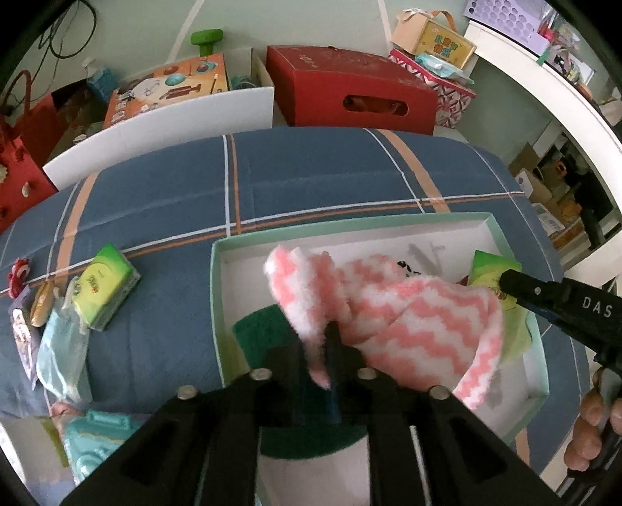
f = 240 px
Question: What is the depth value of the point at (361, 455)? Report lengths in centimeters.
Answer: The camera is 13.3 cm from the point at (361, 455).

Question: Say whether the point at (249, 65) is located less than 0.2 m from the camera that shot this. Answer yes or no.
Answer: No.

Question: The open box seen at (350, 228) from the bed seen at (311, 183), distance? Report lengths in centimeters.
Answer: It comes to 7.9 cm.

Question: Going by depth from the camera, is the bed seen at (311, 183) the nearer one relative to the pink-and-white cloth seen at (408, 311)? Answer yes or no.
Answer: No.

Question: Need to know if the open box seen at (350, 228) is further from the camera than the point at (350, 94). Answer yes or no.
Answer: No.

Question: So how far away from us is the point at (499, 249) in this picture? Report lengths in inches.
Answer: That's 8.5 in.

